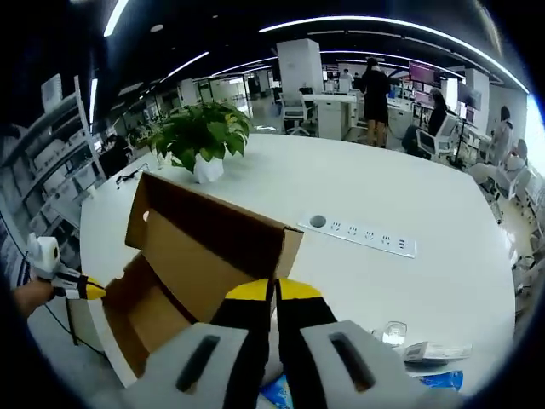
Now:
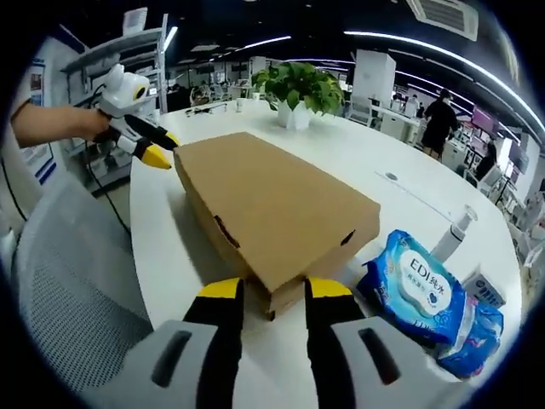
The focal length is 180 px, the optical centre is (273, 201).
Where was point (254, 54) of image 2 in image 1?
[179, 79]
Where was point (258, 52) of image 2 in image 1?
[182, 76]
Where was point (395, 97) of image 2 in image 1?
[327, 77]
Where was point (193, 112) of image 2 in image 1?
[122, 180]
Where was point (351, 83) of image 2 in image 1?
[278, 78]
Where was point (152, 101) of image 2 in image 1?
[89, 169]
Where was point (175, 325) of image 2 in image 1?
on the gripper
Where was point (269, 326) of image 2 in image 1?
out of view
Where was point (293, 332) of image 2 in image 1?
out of view
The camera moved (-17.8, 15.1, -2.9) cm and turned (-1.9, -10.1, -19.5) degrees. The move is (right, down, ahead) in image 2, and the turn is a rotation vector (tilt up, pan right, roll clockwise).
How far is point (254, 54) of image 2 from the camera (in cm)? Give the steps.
In image 1: (179, 79)
Lens distortion: too large to triangulate
Depth by eye ≈ 514.6 cm
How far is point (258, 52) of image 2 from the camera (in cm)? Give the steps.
In image 1: (182, 76)
Lens distortion: too large to triangulate
Depth by eye ≈ 502.7 cm
